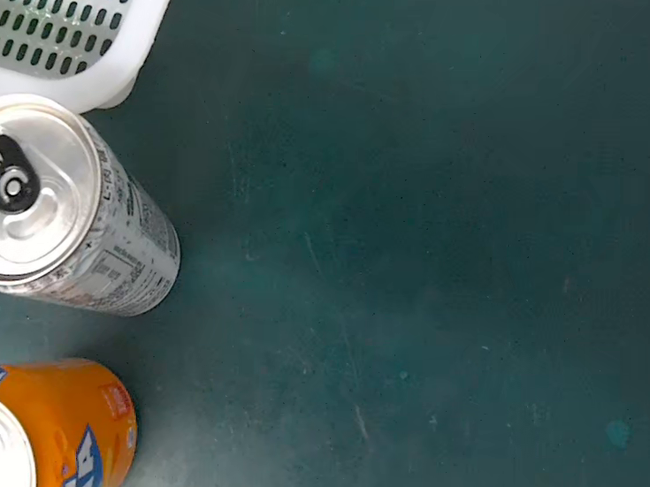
- What's the distance to point (565, 138) from the camera position? Roughly is fine. Tell me briefly.
- The camera sees point (565, 138) at a depth of 34 centimetres.
- Depth to point (631, 249), please. Roughly is fine. Answer in a sentence.
- The distance from the camera to point (631, 249) comes out to 33 centimetres.
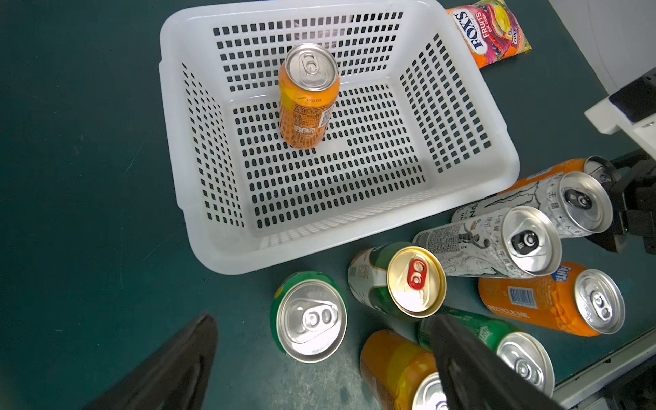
- What's the distance to point (127, 338) from the camera position? Roughly is fine. Tell me briefly.
- The camera sees point (127, 338) at a depth of 25 centimetres.
- Depth to point (167, 388), please. Roughly is fine. Answer in a sentence.
- The distance from the camera to point (167, 388) comes out to 7 centimetres.
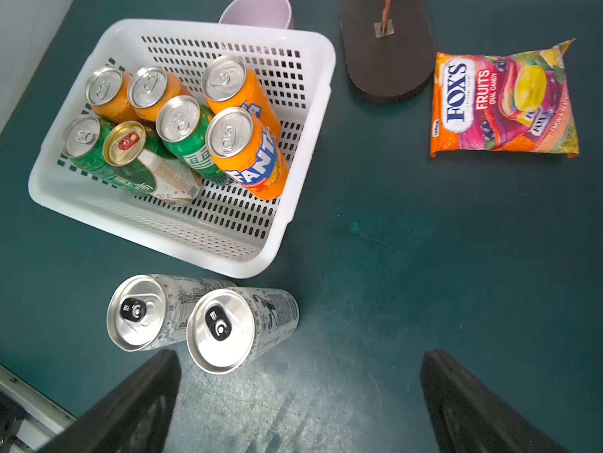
- What's the distance to point (300, 154) from the camera position? Roughly is fine. Tell me briefly.
- The camera sees point (300, 154) at a depth of 26 centimetres.
- Depth to point (520, 201), please. Roughly is fine. Answer in a sentence.
- The distance from the camera to point (520, 201) comes out to 31 centimetres.
